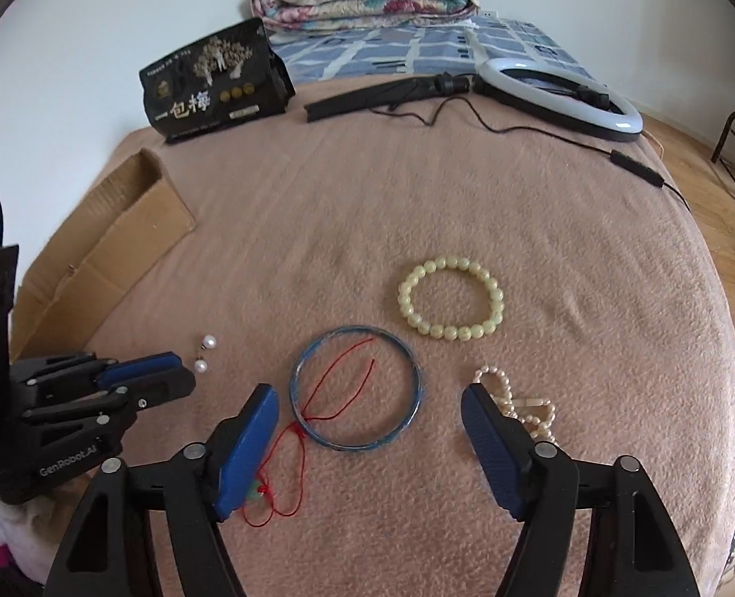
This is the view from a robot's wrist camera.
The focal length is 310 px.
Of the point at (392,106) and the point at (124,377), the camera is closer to the point at (124,377).
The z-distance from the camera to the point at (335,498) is 0.133 m.
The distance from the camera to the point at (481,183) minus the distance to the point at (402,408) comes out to 0.078 m.
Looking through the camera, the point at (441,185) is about 0.235 m away.
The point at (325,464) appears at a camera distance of 0.143 m.
